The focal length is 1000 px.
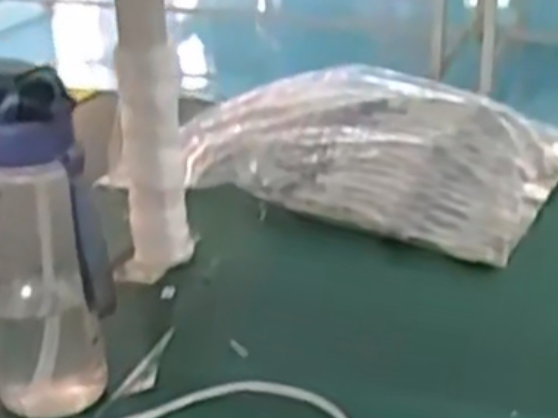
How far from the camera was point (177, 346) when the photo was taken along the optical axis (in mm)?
774

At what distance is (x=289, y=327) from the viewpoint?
790 millimetres

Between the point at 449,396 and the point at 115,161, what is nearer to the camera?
the point at 449,396

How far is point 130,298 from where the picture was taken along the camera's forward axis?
0.87 meters

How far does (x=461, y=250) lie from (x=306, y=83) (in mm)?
416

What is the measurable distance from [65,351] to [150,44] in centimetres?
26.2

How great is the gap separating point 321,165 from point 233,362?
0.959 ft

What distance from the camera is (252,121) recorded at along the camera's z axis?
3.862ft

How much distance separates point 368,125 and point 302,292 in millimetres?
260

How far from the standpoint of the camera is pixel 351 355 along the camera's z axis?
748 mm

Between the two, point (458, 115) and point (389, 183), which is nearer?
point (389, 183)

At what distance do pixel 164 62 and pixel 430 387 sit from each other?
1.137 feet

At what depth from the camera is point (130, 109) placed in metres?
0.85

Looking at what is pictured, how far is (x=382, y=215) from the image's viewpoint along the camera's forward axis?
3.056 ft

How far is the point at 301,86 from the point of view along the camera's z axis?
122.8 cm

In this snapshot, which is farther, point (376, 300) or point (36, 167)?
point (376, 300)

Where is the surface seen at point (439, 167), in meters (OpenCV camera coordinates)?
(0.157, -0.041, 0.971)

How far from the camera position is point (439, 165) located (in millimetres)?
972

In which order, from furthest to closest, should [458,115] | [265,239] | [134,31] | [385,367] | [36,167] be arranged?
[458,115], [265,239], [134,31], [385,367], [36,167]

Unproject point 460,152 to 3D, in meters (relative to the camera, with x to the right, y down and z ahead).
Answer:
(0.181, -0.057, 0.992)

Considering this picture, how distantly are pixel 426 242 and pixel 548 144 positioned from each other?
0.778ft

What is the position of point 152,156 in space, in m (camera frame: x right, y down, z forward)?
(-0.108, -0.044, 0.868)

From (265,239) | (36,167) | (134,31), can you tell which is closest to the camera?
(36,167)
